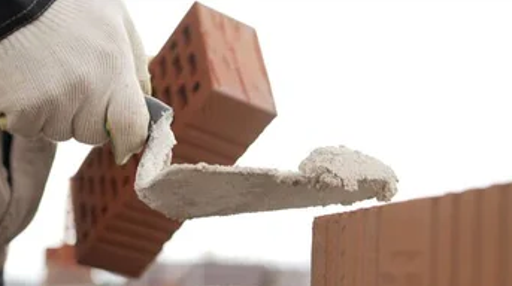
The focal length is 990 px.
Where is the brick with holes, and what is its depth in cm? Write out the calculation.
Position in the image: (115, 218)
Edge pixels: (88, 154), (139, 274)
Apparent size = √((139 - 88)² + (274 - 154)²) = 130 px
Actual size ≈ 10.8 cm
Distance = focal length × actual size / apparent size = 990 × 10.8 / 130 = 82.2 cm
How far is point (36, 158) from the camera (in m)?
0.785
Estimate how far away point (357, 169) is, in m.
0.609
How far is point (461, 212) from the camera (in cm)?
48.0
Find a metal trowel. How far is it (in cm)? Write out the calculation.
Position in the image: (251, 183)
Edge pixels: (138, 175), (394, 186)
Apparent size = √((394 - 138)² + (186 - 175)²) = 256 px
Actual size ≈ 15.8 cm
Distance = focal length × actual size / apparent size = 990 × 15.8 / 256 = 61.1 cm
